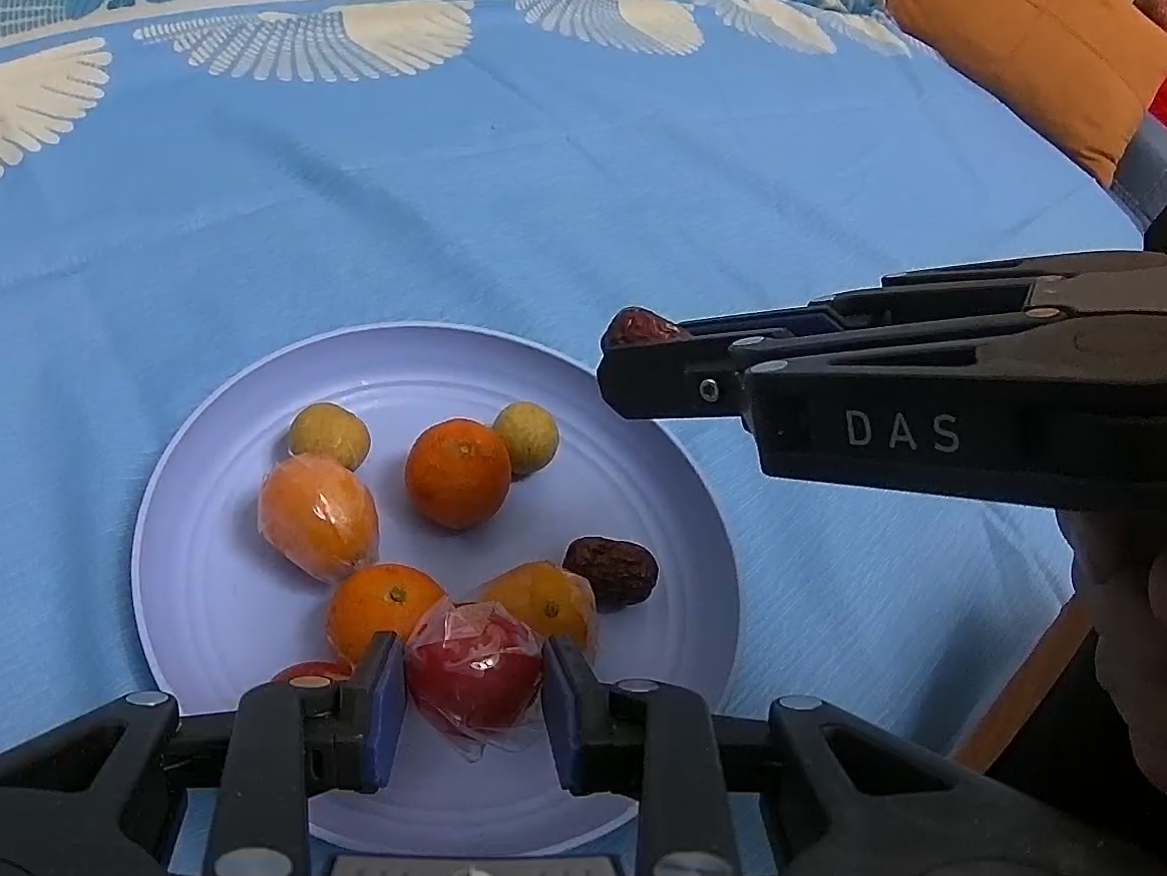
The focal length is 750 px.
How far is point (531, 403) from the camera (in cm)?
27.9
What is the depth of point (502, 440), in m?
0.26
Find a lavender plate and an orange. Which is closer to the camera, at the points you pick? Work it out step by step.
Lavender plate: pixel (224, 612), depth ≈ 22.4 cm
Orange: pixel (457, 467), depth ≈ 24.8 cm
Comparison: 22.4 < 24.8
Answer: lavender plate
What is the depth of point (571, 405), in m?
0.29
